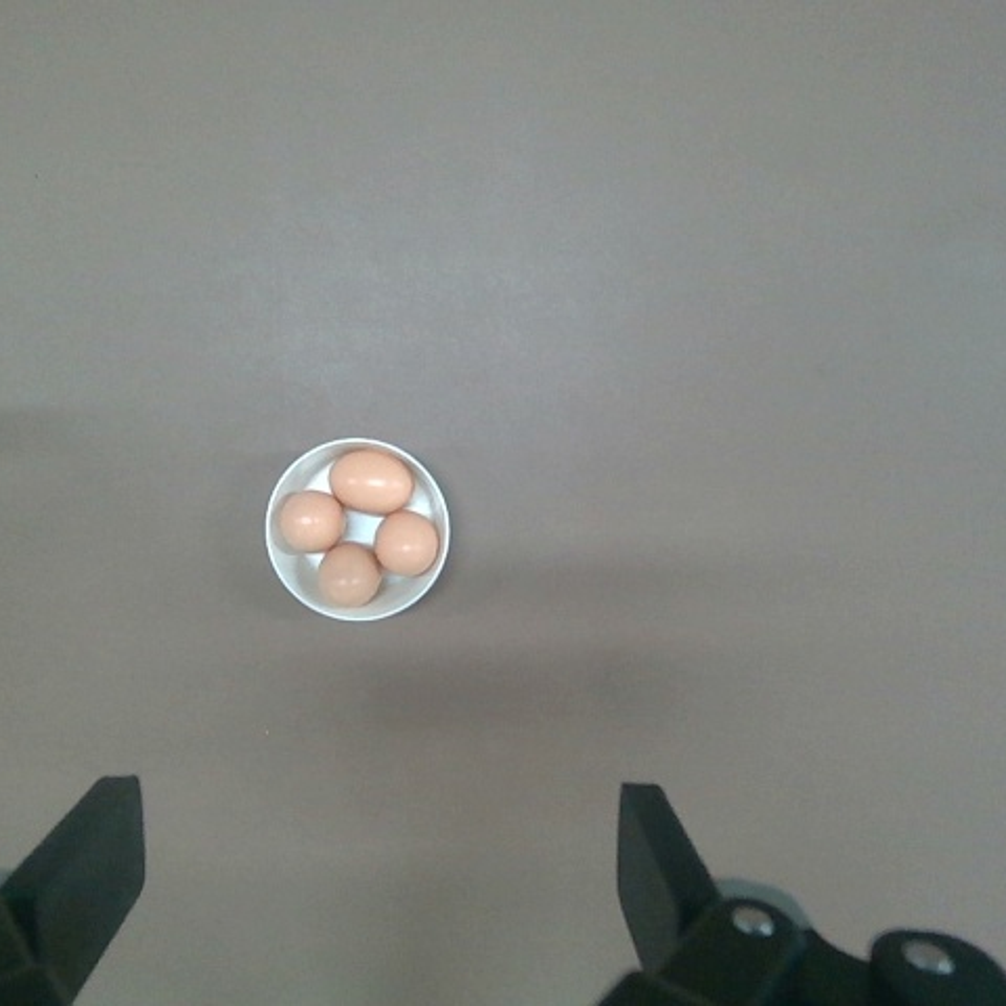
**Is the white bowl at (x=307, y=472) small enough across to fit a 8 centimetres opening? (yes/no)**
No.

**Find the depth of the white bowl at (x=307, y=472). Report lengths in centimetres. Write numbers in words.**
Fifty-four centimetres.

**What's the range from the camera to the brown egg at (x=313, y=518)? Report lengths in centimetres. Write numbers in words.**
Fifty-two centimetres.

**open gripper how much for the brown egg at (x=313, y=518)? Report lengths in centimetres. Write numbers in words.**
Four centimetres.

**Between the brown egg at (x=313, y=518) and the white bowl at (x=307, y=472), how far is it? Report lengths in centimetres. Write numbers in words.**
Four centimetres.

